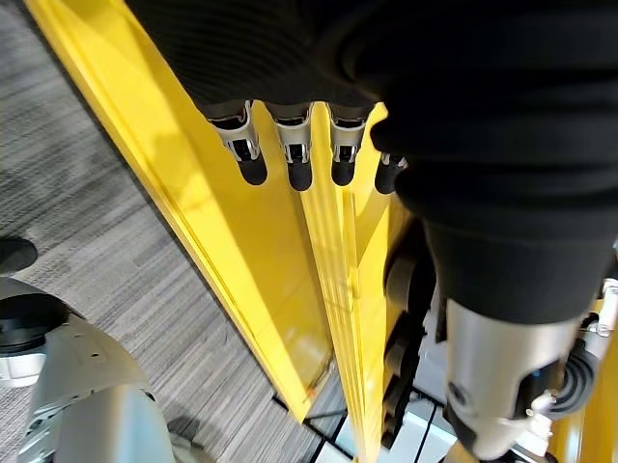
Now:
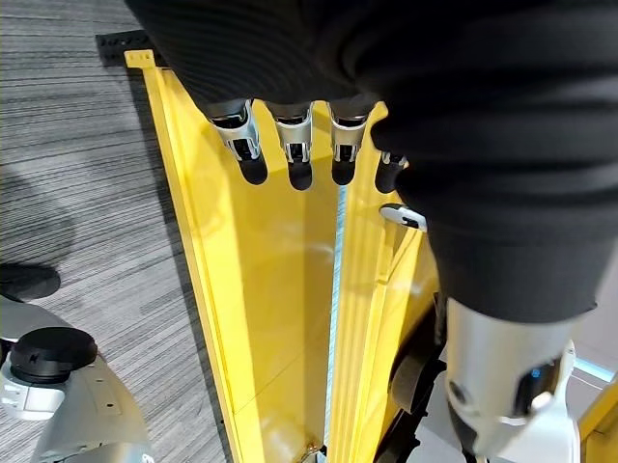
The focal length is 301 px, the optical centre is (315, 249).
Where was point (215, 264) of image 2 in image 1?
[186, 201]
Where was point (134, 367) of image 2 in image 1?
[149, 314]
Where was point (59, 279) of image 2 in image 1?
[33, 247]
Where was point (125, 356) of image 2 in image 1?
[135, 307]
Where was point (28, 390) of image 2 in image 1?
[7, 360]
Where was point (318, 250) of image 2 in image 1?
hidden
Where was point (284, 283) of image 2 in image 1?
[271, 207]
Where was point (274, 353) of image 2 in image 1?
[280, 277]
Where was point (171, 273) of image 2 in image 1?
[152, 221]
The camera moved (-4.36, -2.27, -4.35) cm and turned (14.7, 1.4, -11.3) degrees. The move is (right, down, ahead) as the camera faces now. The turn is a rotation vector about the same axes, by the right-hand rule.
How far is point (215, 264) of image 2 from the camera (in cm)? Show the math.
In image 1: (186, 201)
Lens distortion: small
With the camera's turn undone = (186, 201) rotated by (-14.7, -1.4, 11.3) degrees = (184, 253)
Disparity in x = 184 - 215 = -31 px
Pixels from centre = 184 - 315 = -131 px
Depth = (focal length * move right - pixels from centre * move ahead) / disparity = (301 * (-4.36) - (-131) * (-4.35)) / (-31) = (-1312.36 - 569.85) / (-31) = -1882.21 / (-31) = 60.7 cm
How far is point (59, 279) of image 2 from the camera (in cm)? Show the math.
In image 1: (33, 247)
Lens distortion: small
With the camera's turn undone = (33, 247) rotated by (-14.7, -1.4, 11.3) degrees = (15, 267)
Disparity in x = 15 - 59 = -44 px
Pixels from centre = 15 - 315 = -300 px
Depth = (focal length * move right - pixels from centre * move ahead) / disparity = (301 * (-4.36) - (-300) * (-4.35)) / (-44) = (-1312.36 - 1305) / (-44) = -2617.36 / (-44) = 59.5 cm
